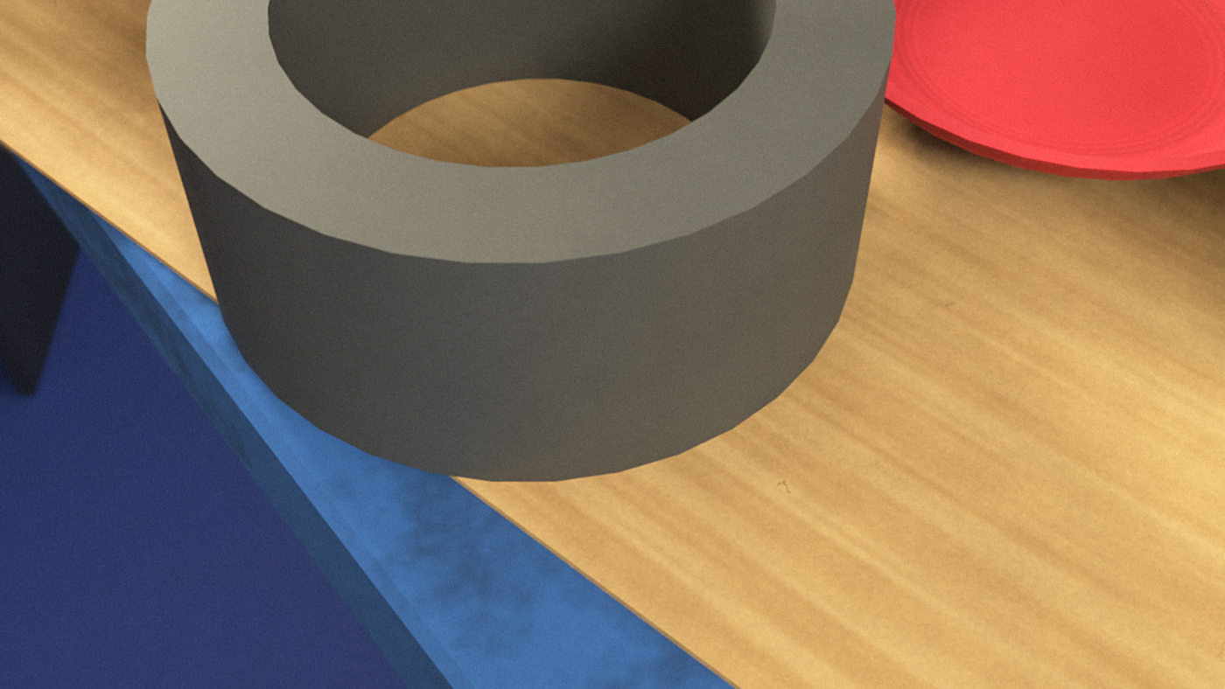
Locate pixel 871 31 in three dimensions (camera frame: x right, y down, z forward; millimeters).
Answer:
(38, -46, 223)

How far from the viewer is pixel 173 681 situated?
117.0 cm

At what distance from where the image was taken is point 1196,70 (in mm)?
285

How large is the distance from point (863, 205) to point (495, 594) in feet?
0.270

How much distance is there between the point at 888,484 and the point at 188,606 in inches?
42.14

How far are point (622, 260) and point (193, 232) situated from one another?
0.332 feet

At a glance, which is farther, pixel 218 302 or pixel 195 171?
pixel 218 302

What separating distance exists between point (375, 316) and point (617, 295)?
0.033 m

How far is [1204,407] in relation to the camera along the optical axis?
239 mm

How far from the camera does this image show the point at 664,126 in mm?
282

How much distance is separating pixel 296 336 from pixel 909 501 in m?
0.093

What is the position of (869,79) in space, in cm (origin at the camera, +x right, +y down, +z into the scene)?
(3.6, -3.8, 21.6)

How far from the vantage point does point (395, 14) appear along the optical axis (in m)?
0.267

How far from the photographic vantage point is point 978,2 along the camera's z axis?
0.299m

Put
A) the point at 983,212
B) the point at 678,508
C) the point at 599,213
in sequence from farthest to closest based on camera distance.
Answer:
1. the point at 983,212
2. the point at 678,508
3. the point at 599,213

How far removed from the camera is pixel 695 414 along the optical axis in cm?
22.8

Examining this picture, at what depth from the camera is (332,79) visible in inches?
10.30

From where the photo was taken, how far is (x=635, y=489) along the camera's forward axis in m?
0.229

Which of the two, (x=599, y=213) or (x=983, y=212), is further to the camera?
(x=983, y=212)

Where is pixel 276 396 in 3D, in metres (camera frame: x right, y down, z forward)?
(-0.053, 0.008, 0.240)

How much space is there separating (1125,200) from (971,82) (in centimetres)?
3.6

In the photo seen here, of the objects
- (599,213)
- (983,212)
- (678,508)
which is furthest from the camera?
(983,212)

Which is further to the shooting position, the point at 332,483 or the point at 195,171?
the point at 332,483
